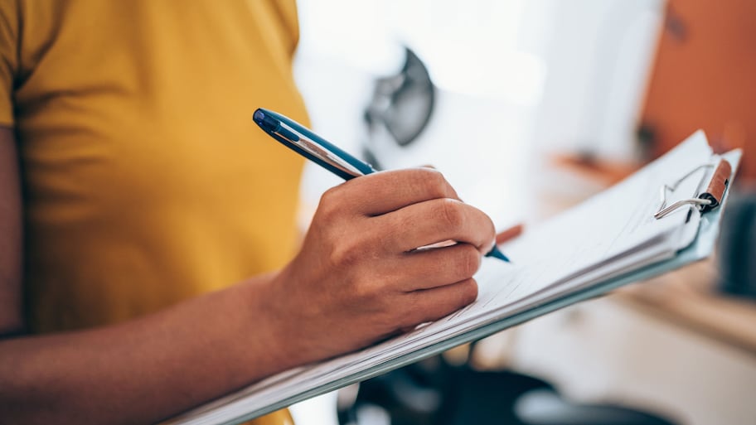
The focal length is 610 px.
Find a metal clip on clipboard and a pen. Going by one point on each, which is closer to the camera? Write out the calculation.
Metal clip on clipboard: at (705, 196), depth ≈ 26.5 cm
Pen: at (322, 150), depth ≈ 30.5 cm
Depths: 26.5 < 30.5
Closer to the camera: metal clip on clipboard
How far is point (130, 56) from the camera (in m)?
0.39
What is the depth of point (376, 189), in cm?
29.3
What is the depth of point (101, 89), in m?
0.38
